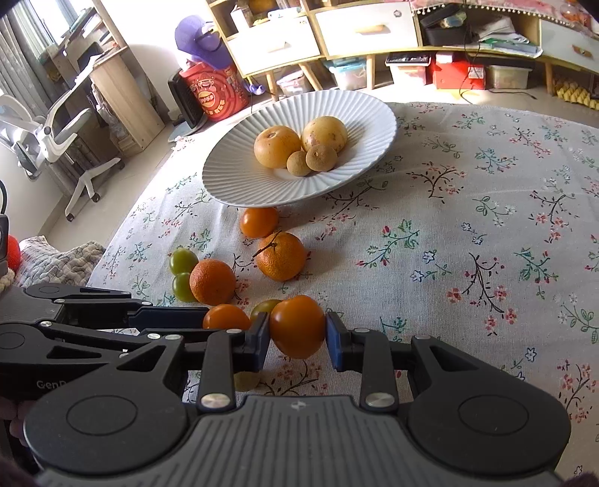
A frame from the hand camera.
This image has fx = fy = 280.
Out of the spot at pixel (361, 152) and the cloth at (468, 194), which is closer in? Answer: The cloth at (468, 194)
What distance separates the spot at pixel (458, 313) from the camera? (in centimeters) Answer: 15.4 cm
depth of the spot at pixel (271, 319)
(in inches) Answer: 5.5 in
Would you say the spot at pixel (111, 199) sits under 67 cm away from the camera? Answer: No
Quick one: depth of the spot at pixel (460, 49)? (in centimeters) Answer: 68.5 cm
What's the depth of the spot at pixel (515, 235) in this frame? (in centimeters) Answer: 16.7 cm
